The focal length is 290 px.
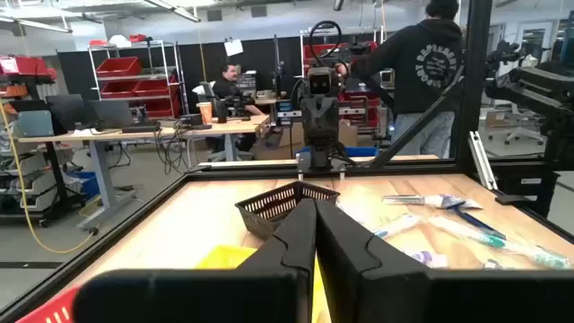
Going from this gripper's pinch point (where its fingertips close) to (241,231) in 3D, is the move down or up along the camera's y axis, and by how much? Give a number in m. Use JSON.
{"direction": "down", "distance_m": 0.100}

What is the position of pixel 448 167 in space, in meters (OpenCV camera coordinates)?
(0.406, 0.008, 0.736)

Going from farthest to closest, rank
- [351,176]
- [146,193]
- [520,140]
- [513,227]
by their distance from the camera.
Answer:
1. [520,140]
2. [146,193]
3. [351,176]
4. [513,227]

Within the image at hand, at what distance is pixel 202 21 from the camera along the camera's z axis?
13.068 feet

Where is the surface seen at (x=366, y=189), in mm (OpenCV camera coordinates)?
(176, 58, 665)

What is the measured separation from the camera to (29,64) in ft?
7.282

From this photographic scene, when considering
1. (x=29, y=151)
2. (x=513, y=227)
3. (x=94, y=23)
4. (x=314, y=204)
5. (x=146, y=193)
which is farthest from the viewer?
(x=94, y=23)

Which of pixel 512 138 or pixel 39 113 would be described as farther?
pixel 512 138

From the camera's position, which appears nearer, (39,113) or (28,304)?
(28,304)

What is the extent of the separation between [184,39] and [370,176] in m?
4.085

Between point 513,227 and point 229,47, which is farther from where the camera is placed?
point 229,47

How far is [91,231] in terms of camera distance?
238.4 centimetres

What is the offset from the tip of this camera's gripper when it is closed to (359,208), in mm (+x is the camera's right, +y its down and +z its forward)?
(128, 68, 465)

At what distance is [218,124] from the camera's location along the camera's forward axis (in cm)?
220.4

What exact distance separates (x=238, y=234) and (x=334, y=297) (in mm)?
445

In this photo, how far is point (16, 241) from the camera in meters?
2.284

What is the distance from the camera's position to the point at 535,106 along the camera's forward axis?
0.682 m

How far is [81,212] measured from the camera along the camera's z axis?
8.977 ft

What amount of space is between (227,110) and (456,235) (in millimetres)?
2065

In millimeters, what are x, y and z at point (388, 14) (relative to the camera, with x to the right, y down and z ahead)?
(1305, -1964, 3788)

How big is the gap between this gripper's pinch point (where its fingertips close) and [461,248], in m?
0.413

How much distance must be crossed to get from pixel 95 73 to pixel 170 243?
4.168 m

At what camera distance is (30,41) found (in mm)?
3967

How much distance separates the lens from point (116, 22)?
4068 mm

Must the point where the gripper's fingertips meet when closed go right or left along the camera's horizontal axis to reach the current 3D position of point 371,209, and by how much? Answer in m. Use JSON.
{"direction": "right", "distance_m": 0.151}

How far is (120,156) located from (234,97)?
9.082ft

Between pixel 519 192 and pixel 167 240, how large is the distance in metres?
0.827
